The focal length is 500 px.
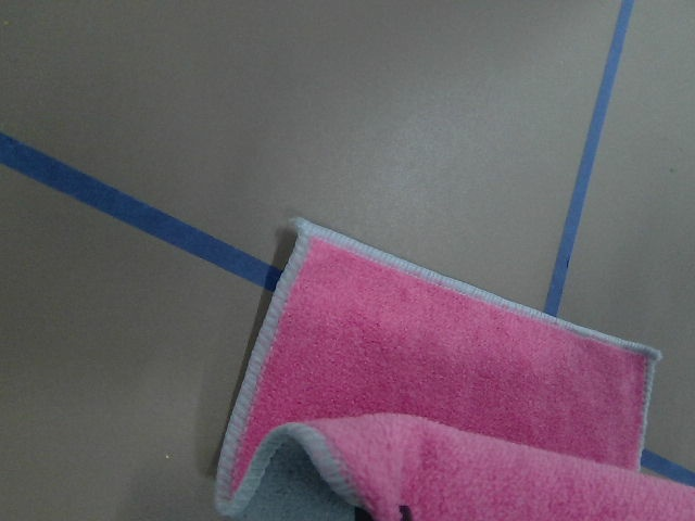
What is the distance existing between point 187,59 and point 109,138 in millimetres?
48

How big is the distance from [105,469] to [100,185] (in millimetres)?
105

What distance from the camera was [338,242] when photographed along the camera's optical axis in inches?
9.02

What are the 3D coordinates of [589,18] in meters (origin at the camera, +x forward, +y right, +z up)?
(0.323, 0.155, 0.157)

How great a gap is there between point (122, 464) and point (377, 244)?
0.14 m

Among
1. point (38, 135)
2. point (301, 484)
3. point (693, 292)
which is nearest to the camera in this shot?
point (301, 484)

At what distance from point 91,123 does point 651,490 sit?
27.8 cm

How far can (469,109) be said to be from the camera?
27.3 centimetres

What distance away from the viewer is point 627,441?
0.961 ft

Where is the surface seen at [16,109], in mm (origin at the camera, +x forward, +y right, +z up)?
(183, -120, 56)

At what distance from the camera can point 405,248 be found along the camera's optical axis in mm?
247

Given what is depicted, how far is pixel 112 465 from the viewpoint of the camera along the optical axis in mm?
183

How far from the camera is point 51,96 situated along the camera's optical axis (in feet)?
0.62

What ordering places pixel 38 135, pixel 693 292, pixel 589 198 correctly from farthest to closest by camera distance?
pixel 693 292 > pixel 589 198 > pixel 38 135

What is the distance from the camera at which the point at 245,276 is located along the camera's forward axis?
0.694 feet

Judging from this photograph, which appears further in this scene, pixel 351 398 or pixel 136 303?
pixel 351 398

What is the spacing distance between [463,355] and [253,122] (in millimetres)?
150

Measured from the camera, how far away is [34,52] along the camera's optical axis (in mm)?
187

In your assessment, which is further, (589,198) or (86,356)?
(589,198)

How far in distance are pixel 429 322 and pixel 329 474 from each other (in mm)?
109

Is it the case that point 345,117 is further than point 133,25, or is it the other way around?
point 345,117

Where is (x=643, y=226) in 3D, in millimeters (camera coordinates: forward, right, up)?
(323, 190, 23)

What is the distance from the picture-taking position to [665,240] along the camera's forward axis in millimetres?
330
